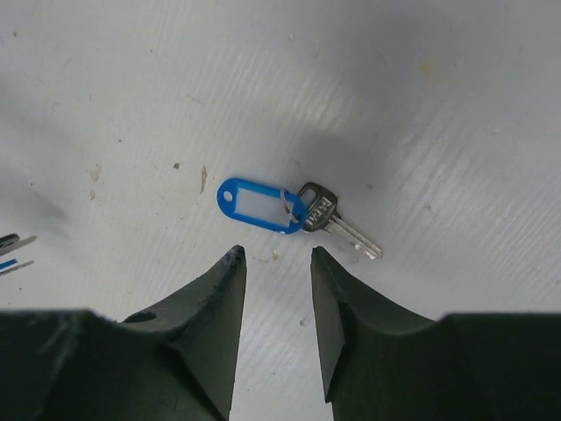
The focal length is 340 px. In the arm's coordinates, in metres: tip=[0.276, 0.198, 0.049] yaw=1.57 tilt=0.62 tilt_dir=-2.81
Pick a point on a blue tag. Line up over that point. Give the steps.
Blue tag: pixel (250, 202)
Spot straight below the gripper: (292, 230)
Offset right in the picture ~ -0.022 m
Offset up in the picture ~ 0.013 m
Picture right, in the arm's axes = (cos(yaw), sin(yaw)) = (cos(1.57), sin(1.57)) = (0.001, 1.000)
Picture up, in the arm's axes = (-sin(yaw), cos(yaw)) = (-1.000, 0.001)
Move = offset right * picture right + offset up * picture up = -0.022 * (0.001, 1.000) + 0.013 * (-1.000, 0.001) = (-0.013, -0.022) m
Target = tip + move = (0.276, 0.198) + (-0.013, -0.022) = (0.263, 0.176) m
Length of the move = sqrt((-0.013)**2 + (-0.022)**2) = 0.026 m
Already lined up (within 0.02 m)? 0.026 >= 0.02, so no
